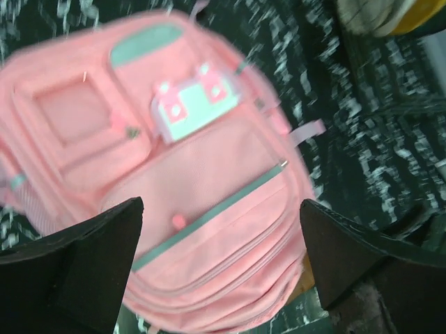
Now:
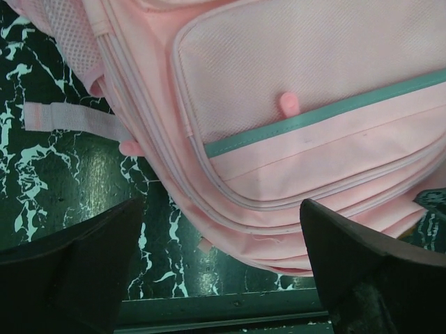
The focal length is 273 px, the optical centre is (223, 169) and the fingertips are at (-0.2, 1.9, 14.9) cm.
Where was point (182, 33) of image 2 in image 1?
[104, 199]
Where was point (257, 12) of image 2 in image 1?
[146, 176]
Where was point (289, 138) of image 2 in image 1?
[184, 243]
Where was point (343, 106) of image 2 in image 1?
[213, 212]
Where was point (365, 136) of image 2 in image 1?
[233, 226]
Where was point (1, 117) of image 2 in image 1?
out of view
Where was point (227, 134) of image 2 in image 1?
[142, 254]
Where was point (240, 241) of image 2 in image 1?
[177, 320]
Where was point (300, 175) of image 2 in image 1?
[198, 264]
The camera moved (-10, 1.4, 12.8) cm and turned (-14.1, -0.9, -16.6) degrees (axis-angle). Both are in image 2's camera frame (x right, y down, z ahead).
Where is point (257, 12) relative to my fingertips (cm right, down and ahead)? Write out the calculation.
In image 1: (146, 176)
Lens distortion: small
With the camera's turn undone = (146, 176) rotated by (14.1, 0.9, 16.6) degrees = (159, 86)
Parallax in x = 159 - 257 = -98 px
Pixels from centre = 159 - 223 = -64 px
Depth = (focal length * move right - pixels from centre * move ahead) / parallax = (273 * (-10) - (-64) * 12.8) / (-98) = (-2730 - (-819.2)) / (-98) = -1910.8 / (-98) = 19.5 cm
Right of the camera: about 2.4 cm
Down from the camera: about -11.4 cm
From the fingertips = (right, down, depth) - fingertips = (2.4, -11.4, 19.5) - (-0.2, 1.9, 14.9) = (2.6, -13.3, 4.6) cm
Would closing now pinch that exact spot? no
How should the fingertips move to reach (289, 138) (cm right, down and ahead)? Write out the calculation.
In image 1: (184, 243)
Lens distortion: small
With the camera's turn undone = (184, 243) rotated by (14.1, 0.9, 16.6) degrees = (180, 162)
Parallax in x = 180 - 289 = -109 px
Pixels from centre = 180 - 223 = -43 px
Depth = (focal length * move right - pixels from centre * move ahead) / parallax = (273 * (-10) - (-43) * 12.8) / (-109) = (-2730 - (-550.4)) / (-109) = -2179.6 / (-109) = 20.0 cm
Right of the camera = (x - centre x) * depth / focal length = (289 - 223) * 20.0 / 273 = 4.8 cm
Down from the camera = (y - centre y) * depth / focal length = (138 - 169) * 20.0 / 273 = -2.3 cm
From the fingertips = (right, down, depth) - fingertips = (4.8, -2.3, 20.0) - (-0.2, 1.9, 14.9) = (5.0, -4.2, 5.1) cm
Would closing now pinch that exact spot? no
